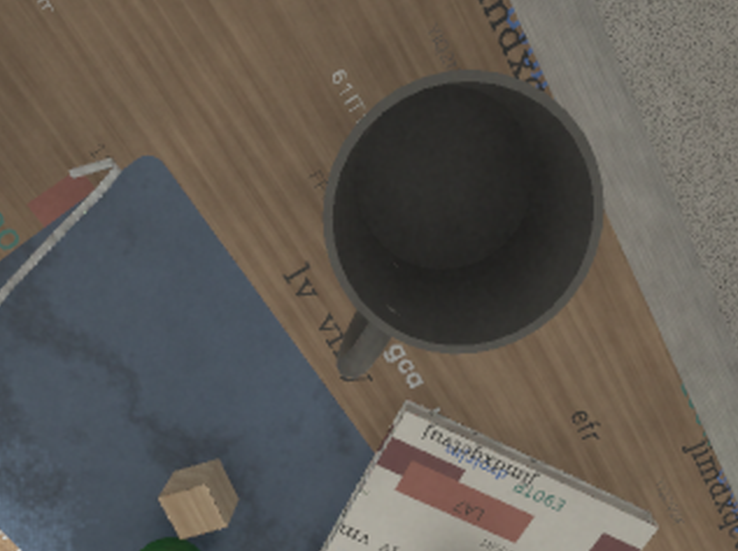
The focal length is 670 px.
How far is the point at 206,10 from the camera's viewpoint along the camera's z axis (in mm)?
305

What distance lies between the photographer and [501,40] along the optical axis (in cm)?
30.1

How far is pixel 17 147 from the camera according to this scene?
32.2 centimetres

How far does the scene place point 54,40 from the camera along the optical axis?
1.020 ft

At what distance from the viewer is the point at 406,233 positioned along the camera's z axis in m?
0.318

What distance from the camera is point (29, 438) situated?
36.0 cm

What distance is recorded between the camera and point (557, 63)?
0.994 metres

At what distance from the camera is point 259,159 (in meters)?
0.318

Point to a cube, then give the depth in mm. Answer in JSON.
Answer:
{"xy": [199, 498], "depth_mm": 333}

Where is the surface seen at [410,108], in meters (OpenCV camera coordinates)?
(0.019, -0.070, 0.305)

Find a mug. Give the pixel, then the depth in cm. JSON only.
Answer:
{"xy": [459, 217], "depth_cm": 31.5}
